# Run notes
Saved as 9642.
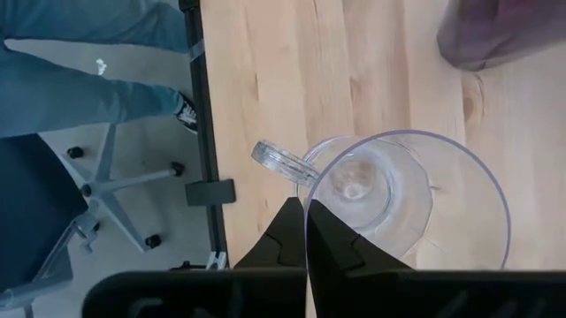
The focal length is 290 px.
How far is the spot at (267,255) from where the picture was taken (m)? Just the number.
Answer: 0.06
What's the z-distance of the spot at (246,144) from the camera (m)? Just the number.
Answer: 0.31
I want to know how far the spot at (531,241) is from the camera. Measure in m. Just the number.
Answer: 0.24
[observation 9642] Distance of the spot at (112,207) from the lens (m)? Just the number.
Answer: 1.23
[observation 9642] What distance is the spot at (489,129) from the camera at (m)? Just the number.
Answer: 0.24
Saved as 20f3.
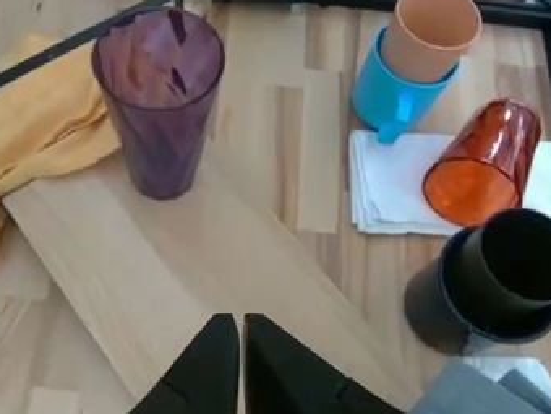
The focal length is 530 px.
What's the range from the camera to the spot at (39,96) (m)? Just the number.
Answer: 0.52
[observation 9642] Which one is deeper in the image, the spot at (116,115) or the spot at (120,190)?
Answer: spot at (120,190)
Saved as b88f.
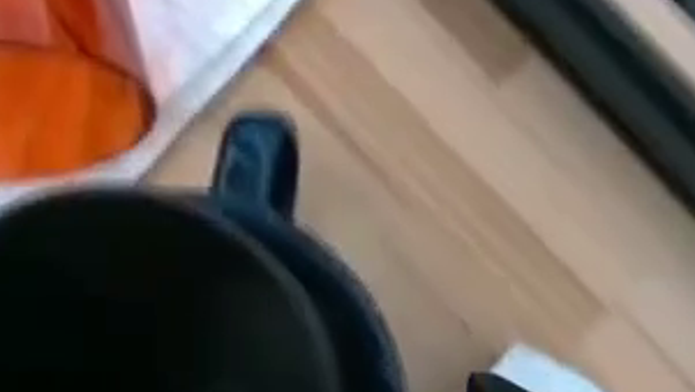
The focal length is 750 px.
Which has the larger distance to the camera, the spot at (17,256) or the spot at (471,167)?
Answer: spot at (471,167)
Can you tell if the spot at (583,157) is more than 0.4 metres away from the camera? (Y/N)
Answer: N.
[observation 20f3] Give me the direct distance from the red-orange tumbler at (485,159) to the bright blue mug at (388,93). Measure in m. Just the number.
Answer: 0.11
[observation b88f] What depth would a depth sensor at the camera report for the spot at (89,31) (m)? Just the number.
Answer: 0.20
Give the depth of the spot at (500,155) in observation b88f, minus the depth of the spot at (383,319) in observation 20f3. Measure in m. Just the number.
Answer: -0.27
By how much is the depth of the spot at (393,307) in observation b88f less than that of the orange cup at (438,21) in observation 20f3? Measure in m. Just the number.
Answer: 0.30
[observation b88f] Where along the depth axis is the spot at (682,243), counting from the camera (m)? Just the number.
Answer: 0.24
